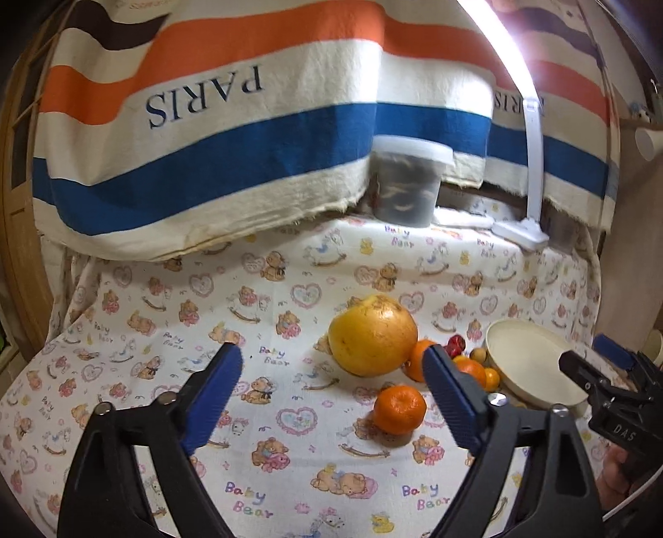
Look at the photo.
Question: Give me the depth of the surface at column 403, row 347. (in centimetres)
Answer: It's roughly 22.3 centimetres from the lens.

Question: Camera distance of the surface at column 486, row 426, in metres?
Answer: Looks like 0.057 metres.

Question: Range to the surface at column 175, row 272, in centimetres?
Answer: Close to 27.9 centimetres.

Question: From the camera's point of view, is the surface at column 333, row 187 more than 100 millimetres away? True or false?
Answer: True

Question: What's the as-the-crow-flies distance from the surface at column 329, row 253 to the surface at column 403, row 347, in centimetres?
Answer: Just about 13.0 centimetres.

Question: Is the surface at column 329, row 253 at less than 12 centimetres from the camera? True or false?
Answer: False

